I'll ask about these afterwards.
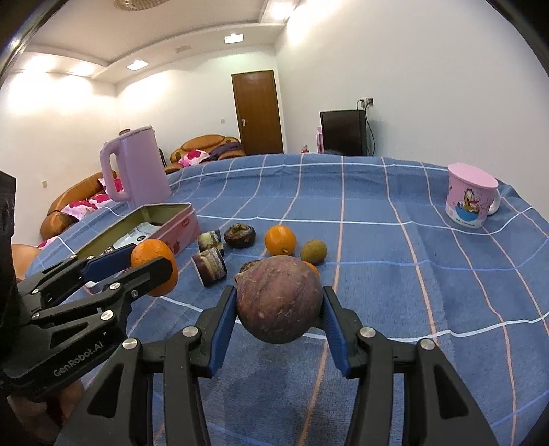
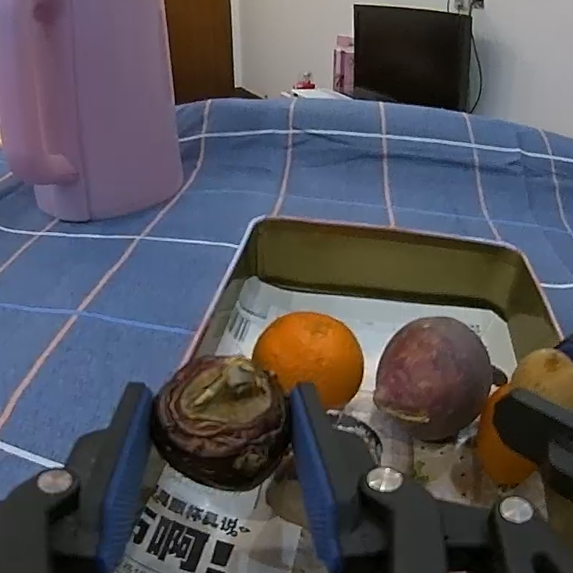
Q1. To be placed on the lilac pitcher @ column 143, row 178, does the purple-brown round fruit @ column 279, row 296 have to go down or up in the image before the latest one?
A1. Up.

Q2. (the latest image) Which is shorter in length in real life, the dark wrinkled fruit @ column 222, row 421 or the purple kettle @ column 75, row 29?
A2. The dark wrinkled fruit.

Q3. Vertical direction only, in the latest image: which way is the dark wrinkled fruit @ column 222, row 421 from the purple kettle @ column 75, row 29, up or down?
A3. Down.

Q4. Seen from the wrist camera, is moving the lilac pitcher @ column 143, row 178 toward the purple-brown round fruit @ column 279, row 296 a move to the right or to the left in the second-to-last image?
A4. Right.

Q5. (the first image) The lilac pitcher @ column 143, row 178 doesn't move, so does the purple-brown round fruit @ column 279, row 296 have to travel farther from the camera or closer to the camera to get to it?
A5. Farther.

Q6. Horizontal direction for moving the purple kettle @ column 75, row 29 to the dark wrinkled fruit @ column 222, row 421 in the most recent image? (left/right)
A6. Right.

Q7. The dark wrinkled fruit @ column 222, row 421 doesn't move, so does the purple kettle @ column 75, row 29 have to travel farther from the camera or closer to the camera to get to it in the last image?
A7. Closer.

